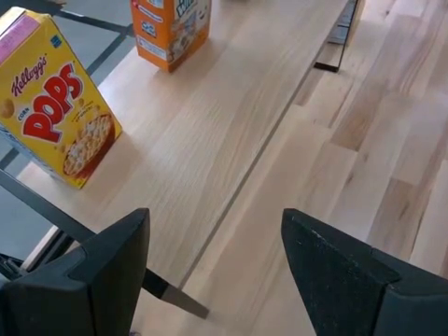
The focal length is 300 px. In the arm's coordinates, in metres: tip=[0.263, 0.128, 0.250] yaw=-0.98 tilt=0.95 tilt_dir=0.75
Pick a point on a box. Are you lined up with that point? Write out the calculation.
Box: pixel (17, 75)
Spot straight below the gripper: (255, 318)
Offset right in the picture ≈ -0.123 m
Offset up in the picture ≈ 0.110 m
Picture right, in the arm's axes = (cos(yaw), sin(yaw)) = (cos(-0.98), sin(-0.98)) = (0.557, -0.830)
Picture up, in the arm's axes = (-sin(yaw), cos(yaw)) = (0.830, 0.557)
Move = offset right × picture right + offset up × picture up = -0.123 × (0.557, -0.830) + 0.110 × (0.830, 0.557) = (0.023, 0.163) m
New position = tip + move = (0.263, 0.128) + (0.023, 0.163) = (0.286, 0.291) m
Length of the move = √(0.023² + 0.163²) = 0.165 m
Lined up (within 0.02 m)? 0.165 ≥ 0.02, so no
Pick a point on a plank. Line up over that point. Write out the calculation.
Plank: pixel (440, 248)
Spot straight below the gripper: (255, 318)
Offset right in the picture ≈ 0.203 m
Offset up in the picture ≈ 0.061 m
Picture right, in the arm's axes = (cos(yaw), sin(yaw)) = (cos(-0.98), sin(-0.98)) = (0.557, -0.830)
Picture up, in the arm's axes = (-sin(yaw), cos(yaw)) = (0.830, 0.557)
Move = offset right × picture right + offset up × picture up = 0.203 × (0.557, -0.830) + 0.061 × (0.830, 0.557) = (0.164, -0.135) m
New position = tip + move = (0.263, 0.128) + (0.164, -0.135) = (0.427, -0.007) m
Length of the move = √(0.164² + (-0.135)²) = 0.212 m
Lined up to begin with (within 0.02 m)? 0.212 ≥ 0.02, so no
